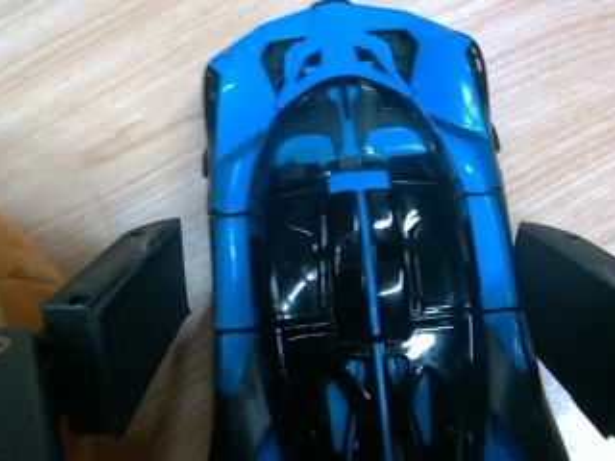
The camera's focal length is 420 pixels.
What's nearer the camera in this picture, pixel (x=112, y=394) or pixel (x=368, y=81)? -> That's pixel (x=112, y=394).
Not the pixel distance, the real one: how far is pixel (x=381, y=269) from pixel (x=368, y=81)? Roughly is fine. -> That's roughly 4 cm.
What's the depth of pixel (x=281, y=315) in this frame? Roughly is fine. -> Close to 8 cm.
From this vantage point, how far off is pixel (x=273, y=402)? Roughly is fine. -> Its depth is about 7 cm.
